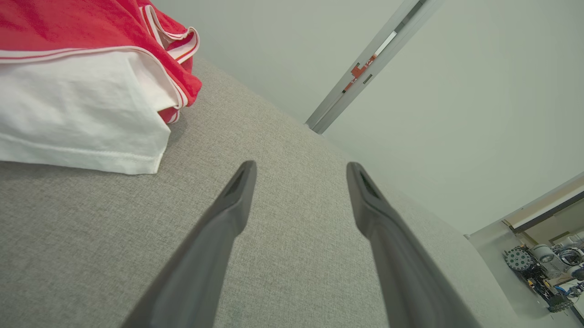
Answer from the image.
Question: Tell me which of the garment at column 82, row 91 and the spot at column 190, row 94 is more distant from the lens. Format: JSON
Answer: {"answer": "spot at column 190, row 94"}

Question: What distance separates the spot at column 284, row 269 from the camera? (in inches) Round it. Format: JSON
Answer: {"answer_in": 8}

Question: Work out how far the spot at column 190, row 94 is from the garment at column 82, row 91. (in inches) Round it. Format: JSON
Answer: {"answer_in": 3}

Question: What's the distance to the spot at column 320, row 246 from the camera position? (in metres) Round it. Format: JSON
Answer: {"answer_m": 0.25}

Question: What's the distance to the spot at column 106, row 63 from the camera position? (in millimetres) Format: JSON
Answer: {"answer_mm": 146}

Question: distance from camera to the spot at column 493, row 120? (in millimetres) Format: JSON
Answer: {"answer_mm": 729}

